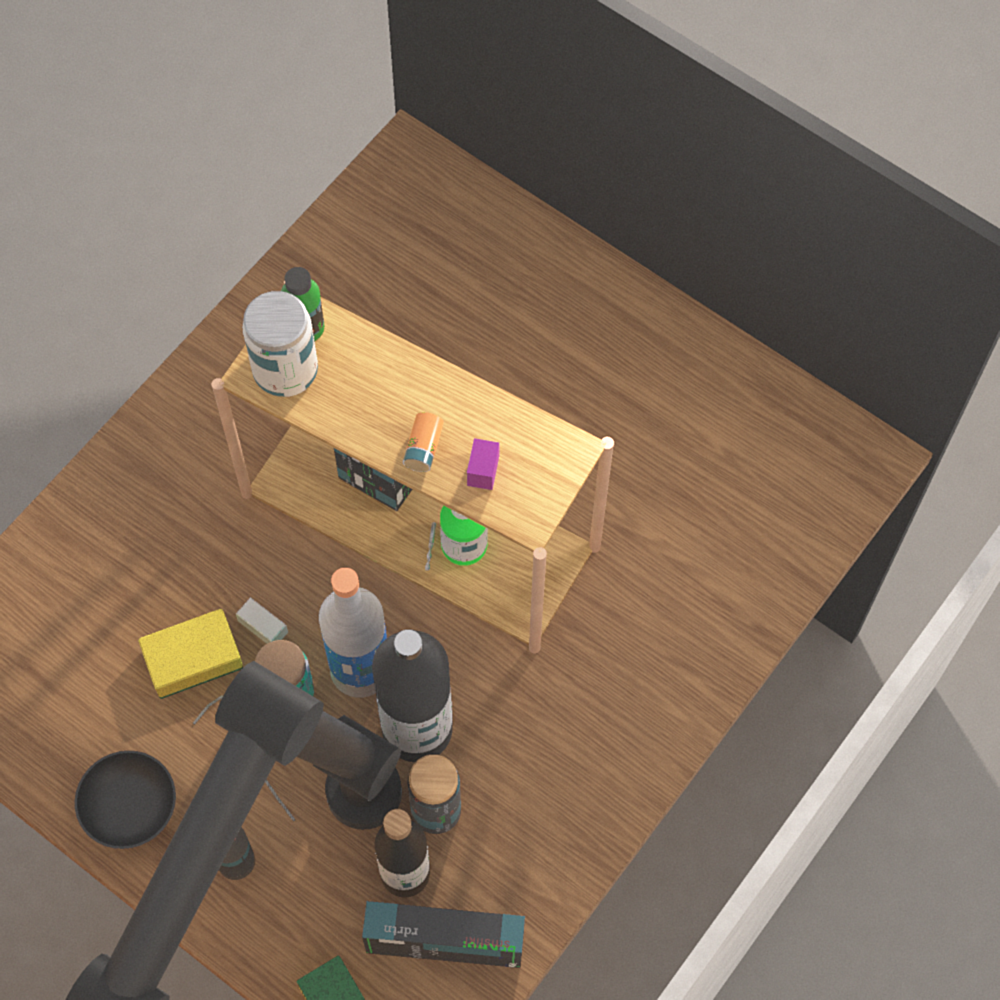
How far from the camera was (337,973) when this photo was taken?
2.370m

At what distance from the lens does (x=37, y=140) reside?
3.735m

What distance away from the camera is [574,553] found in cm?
261.9

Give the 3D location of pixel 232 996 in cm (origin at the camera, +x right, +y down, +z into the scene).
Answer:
(-40.9, 75.9, 310.1)

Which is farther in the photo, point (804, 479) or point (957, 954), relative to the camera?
point (957, 954)

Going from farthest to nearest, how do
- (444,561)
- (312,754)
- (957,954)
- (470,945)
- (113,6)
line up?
(113,6), (957,954), (444,561), (470,945), (312,754)

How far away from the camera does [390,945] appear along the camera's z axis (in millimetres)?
2360

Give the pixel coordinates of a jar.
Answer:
[280,344]

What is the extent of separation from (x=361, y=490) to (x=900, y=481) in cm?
70.8

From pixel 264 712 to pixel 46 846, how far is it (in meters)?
1.437

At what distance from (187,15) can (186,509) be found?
153.1 centimetres

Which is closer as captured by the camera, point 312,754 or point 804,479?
point 312,754

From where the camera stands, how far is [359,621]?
7.720 ft

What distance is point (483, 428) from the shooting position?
7.723 ft

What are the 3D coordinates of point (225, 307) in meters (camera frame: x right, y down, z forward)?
(-0.375, -0.263, 2.775)

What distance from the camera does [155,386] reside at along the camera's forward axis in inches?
107.28

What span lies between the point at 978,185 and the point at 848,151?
1.500 metres

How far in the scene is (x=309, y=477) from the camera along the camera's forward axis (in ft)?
8.734

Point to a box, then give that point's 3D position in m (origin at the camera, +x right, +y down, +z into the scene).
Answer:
(443, 934), at (-0.065, 0.500, 2.335)
